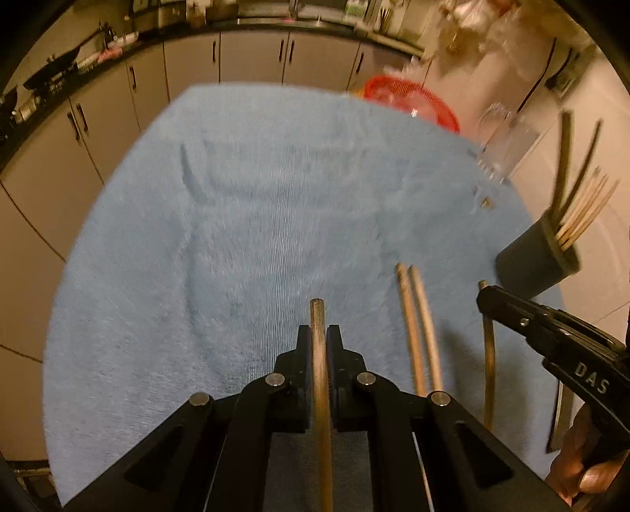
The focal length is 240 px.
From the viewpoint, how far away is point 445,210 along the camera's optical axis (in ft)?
0.870

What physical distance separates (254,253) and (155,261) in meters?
0.085

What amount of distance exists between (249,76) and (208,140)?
121.1 cm

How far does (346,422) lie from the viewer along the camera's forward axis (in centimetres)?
6.6

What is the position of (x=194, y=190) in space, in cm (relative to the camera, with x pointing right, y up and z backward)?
(-11.7, 7.8, -20.7)

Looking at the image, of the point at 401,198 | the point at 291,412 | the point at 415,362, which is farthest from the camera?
the point at 401,198

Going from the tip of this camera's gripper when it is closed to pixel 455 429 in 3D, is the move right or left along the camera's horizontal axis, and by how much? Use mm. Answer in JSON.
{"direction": "right", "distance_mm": 42}

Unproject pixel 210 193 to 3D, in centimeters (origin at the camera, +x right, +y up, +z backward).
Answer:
(-9.9, 7.2, -20.8)

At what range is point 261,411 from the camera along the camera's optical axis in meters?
0.063

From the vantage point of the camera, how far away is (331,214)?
222mm

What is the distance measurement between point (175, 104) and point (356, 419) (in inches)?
18.34

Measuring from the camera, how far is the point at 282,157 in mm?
250

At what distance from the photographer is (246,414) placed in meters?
0.061

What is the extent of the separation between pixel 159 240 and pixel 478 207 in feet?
1.307

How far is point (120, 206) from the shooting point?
183mm

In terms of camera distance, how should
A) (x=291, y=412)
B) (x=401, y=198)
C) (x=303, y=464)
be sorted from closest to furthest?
(x=291, y=412)
(x=303, y=464)
(x=401, y=198)

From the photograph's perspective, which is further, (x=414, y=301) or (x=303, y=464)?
(x=414, y=301)

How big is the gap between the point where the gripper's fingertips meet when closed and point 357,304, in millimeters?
65

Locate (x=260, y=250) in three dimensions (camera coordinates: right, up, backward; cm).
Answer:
(-4.3, 1.5, -19.1)

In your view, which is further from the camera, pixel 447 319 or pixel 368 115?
pixel 368 115

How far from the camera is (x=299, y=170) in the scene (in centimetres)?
24.3

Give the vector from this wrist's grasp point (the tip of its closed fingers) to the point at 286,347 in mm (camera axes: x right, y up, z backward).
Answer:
(-19, -19, -29)

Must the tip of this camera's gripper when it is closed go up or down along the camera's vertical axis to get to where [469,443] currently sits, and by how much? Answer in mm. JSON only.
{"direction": "down", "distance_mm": 17}

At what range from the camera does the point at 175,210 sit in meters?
0.193

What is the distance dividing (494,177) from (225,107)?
50.8cm

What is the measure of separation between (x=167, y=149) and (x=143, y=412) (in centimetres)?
27.8

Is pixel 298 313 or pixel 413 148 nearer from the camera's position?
pixel 298 313
